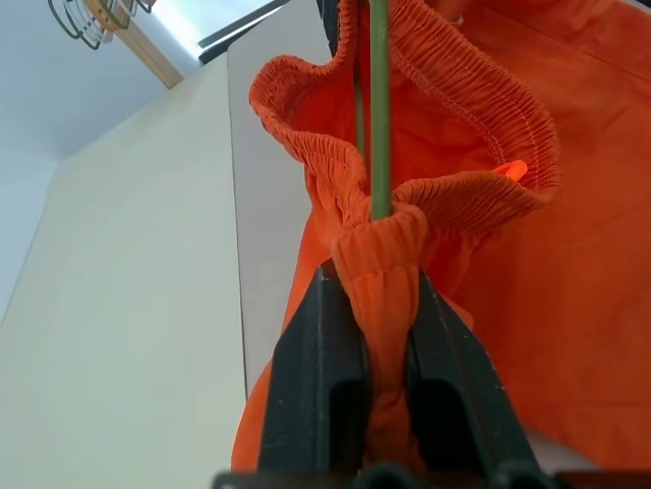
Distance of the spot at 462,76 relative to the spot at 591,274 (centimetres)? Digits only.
14
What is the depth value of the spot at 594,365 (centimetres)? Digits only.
18
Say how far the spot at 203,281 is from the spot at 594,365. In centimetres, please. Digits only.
32
